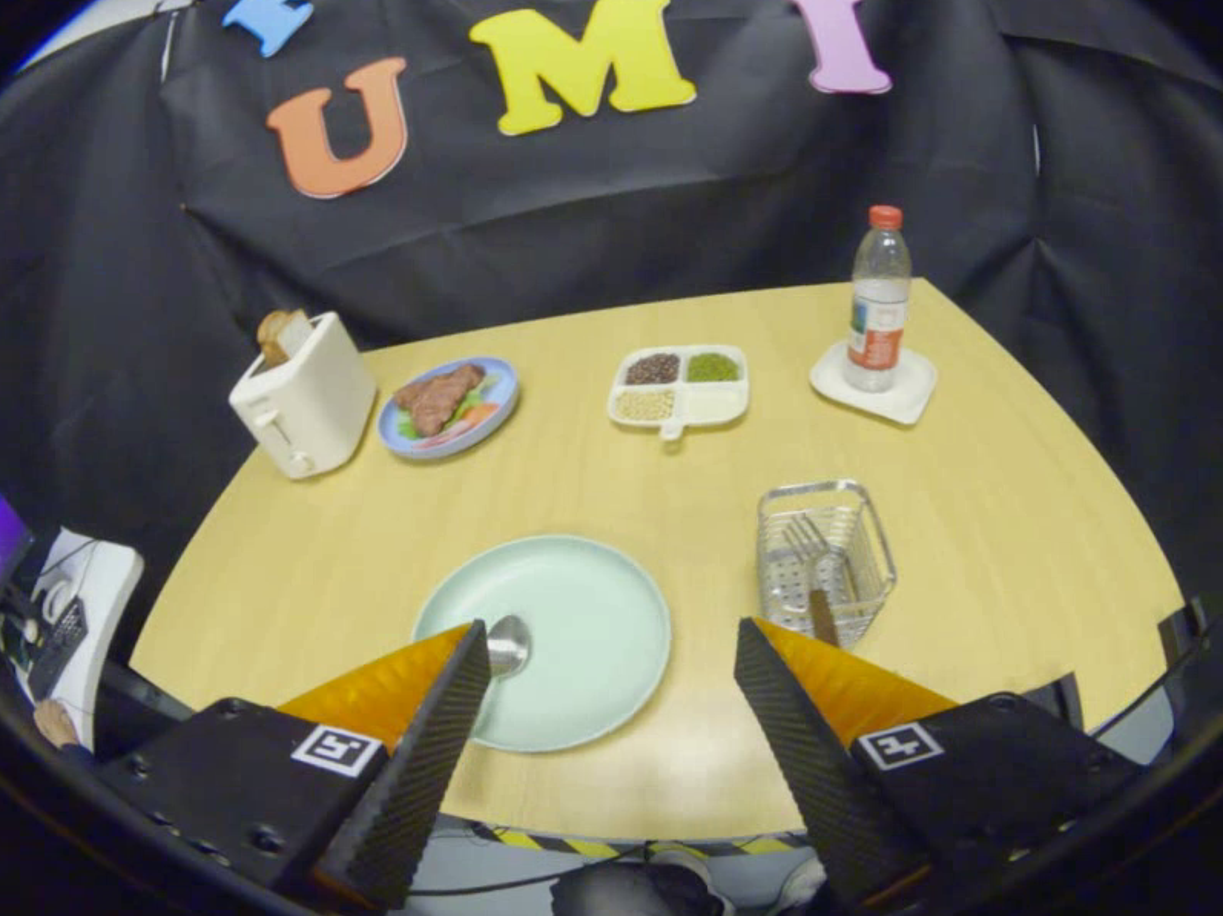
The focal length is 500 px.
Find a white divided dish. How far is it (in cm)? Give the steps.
Pixel: (680, 388)
Edge pixels: (609, 393), (749, 393)
Size in the image = 749 - 609 = 140 px
Real size ≈ 15.8 cm
Depth = focal length · real size / size in the image = 500 · 15.8 / 140 = 56.4 cm
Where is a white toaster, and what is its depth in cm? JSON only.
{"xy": [304, 396], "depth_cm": 48.7}
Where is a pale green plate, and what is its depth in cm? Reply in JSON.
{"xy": [579, 622], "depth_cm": 33.7}
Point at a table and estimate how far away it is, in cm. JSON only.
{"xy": [1008, 530], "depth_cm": 31.4}
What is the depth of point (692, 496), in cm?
43.3
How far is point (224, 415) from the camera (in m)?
0.851
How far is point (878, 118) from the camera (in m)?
0.645
